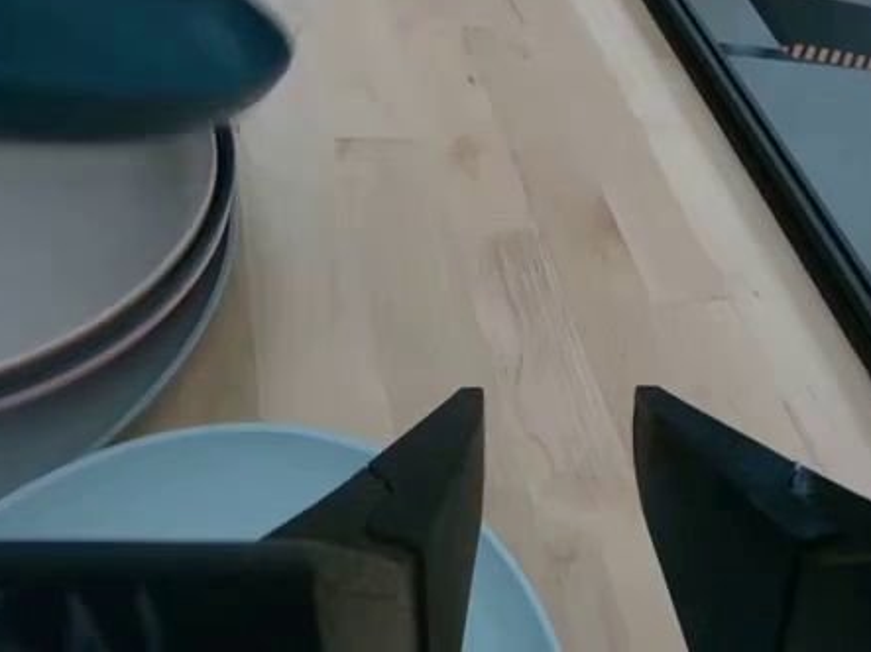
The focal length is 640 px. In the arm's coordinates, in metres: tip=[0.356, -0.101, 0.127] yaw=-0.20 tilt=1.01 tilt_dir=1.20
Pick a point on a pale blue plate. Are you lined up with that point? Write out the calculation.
Pale blue plate: at (199, 515)
Where the gripper would land if it went straight down: (421, 580)
Gap right in the image ≈ -0.073 m
Gap up in the image ≈ 0.013 m
Image right, in the arm's axes = (cos(yaw), sin(yaw)) = (cos(-0.20), sin(-0.20)) = (0.980, -0.199)
Image up, in the arm's axes = (-sin(yaw), cos(yaw)) = (0.199, 0.980)
Move = gap right × image right + gap up × image up = -0.073 × (0.980, -0.199) + 0.013 × (0.199, 0.980) = (-0.069, 0.027) m
Target = tip + move = (0.356, -0.101) + (-0.069, 0.027) = (0.287, -0.074) m
Length of the move = √((-0.069)² + 0.027²) = 0.074 m
Lined up (within 0.02 m)? 0.074 ≥ 0.02, so no
